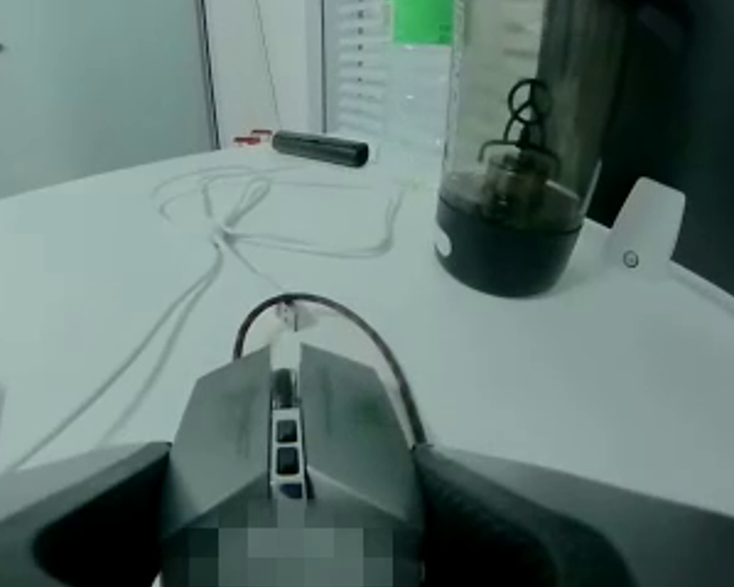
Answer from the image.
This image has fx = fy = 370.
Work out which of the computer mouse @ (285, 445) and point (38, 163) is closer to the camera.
computer mouse @ (285, 445)
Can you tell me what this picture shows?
A computer mouse is in the foreground at a white table, with a loose cable, a dark cylindrical object, a clear bottle and a see-through container with a dark base further back.
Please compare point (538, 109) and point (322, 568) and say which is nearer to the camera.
point (322, 568)
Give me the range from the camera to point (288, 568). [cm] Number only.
7.9
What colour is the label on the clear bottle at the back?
The label on the clear bottle is green.
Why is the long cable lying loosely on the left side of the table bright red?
The long cable on the left side of the table is white, not bright red.
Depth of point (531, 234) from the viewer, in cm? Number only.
17.4
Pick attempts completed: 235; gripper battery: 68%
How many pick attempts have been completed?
235 pick attempts
